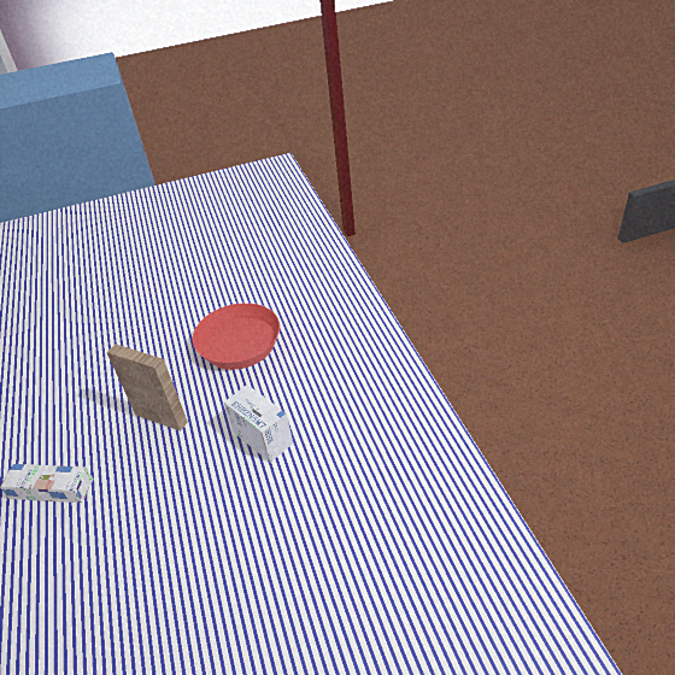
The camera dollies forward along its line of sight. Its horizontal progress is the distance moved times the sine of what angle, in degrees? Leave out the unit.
47

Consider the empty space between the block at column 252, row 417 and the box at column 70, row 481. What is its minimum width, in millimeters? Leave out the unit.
162

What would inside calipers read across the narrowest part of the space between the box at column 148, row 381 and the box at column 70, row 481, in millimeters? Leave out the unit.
94

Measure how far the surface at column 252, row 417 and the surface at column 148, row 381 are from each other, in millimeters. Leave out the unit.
125

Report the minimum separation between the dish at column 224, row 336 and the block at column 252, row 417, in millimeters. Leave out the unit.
72

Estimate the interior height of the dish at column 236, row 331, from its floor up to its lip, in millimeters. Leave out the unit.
19

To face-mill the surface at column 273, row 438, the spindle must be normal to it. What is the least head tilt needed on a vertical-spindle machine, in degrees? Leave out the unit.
90

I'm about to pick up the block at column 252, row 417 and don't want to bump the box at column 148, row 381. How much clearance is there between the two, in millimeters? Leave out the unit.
60

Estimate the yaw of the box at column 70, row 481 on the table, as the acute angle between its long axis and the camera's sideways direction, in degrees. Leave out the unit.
7

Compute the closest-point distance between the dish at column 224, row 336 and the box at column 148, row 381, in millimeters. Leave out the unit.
81

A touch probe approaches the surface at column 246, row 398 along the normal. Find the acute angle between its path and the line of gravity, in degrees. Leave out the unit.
0

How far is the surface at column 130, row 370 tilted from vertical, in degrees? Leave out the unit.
0

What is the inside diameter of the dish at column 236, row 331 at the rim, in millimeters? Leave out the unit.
114

